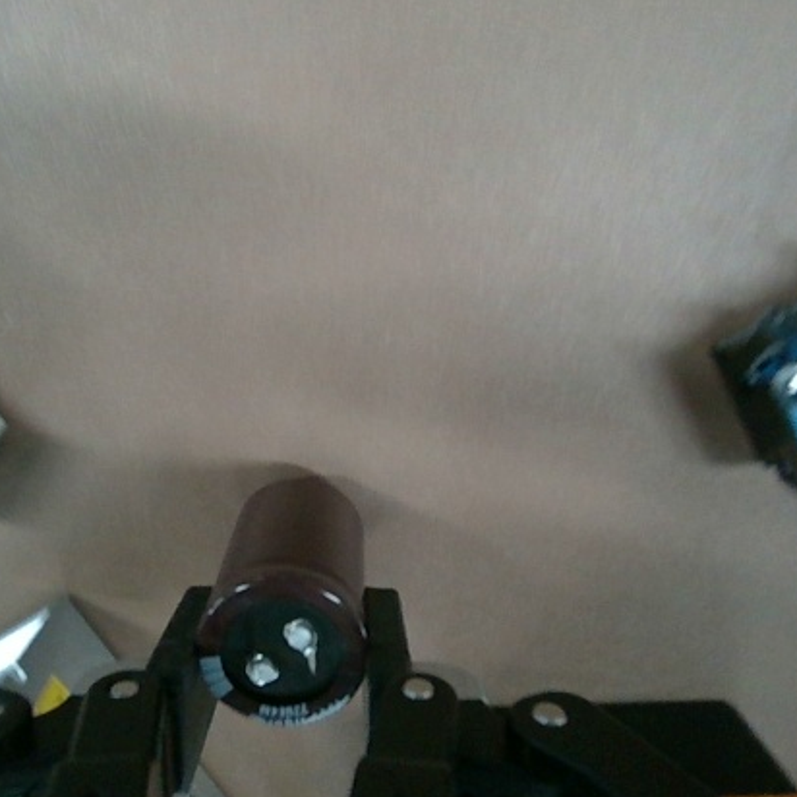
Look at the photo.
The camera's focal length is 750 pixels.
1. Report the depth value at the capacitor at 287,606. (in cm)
13 cm
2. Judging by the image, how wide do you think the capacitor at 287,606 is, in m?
0.03 m
